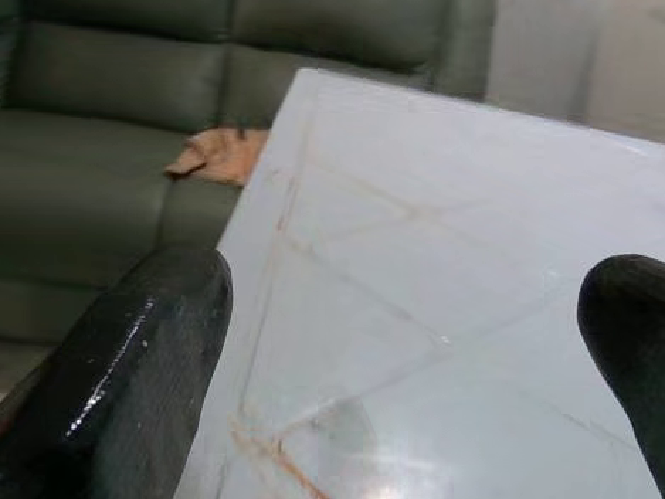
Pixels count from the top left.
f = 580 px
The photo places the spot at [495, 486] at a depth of 8 inches.
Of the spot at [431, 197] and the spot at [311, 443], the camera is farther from the spot at [431, 197].
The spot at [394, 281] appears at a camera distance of 13 inches.
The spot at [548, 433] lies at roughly 10 inches from the camera.
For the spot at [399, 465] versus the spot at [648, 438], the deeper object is the spot at [399, 465].
